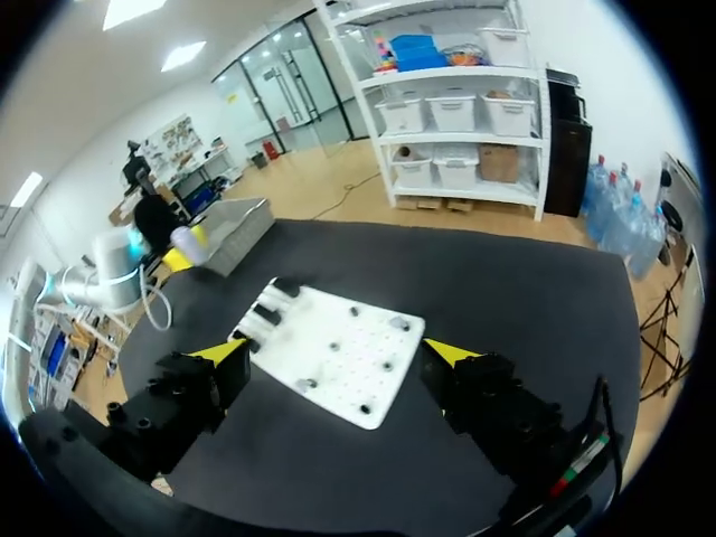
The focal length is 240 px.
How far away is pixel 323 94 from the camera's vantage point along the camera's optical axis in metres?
2.968

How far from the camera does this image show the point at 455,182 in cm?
140.5

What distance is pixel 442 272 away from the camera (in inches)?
13.64

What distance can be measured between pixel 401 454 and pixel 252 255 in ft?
1.712

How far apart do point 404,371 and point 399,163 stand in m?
1.496

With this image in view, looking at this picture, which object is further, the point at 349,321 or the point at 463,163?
the point at 463,163

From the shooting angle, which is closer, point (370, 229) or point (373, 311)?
point (373, 311)

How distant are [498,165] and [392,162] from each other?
75.9 centimetres

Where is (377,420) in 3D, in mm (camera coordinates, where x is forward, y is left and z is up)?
(221, -39, -180)

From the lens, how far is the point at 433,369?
0.291 feet

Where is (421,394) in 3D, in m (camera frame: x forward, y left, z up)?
(0.233, -0.091, -0.156)

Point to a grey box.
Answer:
[237,224]

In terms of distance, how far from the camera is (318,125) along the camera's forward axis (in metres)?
3.195

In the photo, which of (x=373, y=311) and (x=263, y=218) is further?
(x=263, y=218)

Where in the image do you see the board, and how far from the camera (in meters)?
[348, 335], 0.317 meters

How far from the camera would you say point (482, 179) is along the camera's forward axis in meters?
1.419

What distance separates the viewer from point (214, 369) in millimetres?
69

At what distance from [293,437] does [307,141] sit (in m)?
4.467

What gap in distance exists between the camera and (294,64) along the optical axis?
7.234 feet
